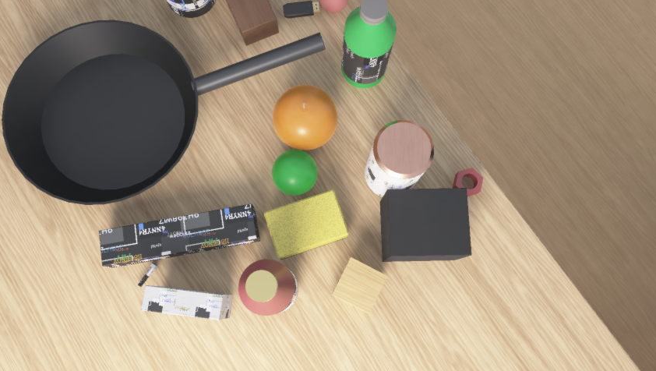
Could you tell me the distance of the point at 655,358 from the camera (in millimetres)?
1378

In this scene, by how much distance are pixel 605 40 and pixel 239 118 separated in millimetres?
1306

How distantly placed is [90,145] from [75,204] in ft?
0.26

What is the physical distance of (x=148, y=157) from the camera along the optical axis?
0.69m

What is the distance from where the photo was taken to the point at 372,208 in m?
0.68

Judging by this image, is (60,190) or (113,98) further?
(113,98)

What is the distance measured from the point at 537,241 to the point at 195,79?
47.7 cm

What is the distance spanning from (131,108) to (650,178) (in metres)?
1.39

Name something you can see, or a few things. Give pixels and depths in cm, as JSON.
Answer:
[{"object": "cube", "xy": [359, 285], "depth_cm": 61.7}, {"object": "sponge", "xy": [306, 224], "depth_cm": 64.4}, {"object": "ball", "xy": [294, 172], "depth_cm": 63.5}, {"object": "box", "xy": [178, 236], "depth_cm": 63.8}]

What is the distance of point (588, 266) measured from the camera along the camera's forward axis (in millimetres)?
1426

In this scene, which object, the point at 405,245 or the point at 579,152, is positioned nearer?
the point at 405,245

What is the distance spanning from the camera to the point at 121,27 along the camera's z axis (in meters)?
0.69

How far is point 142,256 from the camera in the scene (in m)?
0.63

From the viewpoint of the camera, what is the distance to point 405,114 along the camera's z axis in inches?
27.98

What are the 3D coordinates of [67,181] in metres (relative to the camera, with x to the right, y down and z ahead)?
(-0.327, -0.004, 0.675)

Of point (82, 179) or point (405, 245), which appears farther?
point (82, 179)

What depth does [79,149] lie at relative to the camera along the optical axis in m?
0.69

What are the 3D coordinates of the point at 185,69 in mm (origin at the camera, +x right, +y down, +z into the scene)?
(-181, -146, 679)
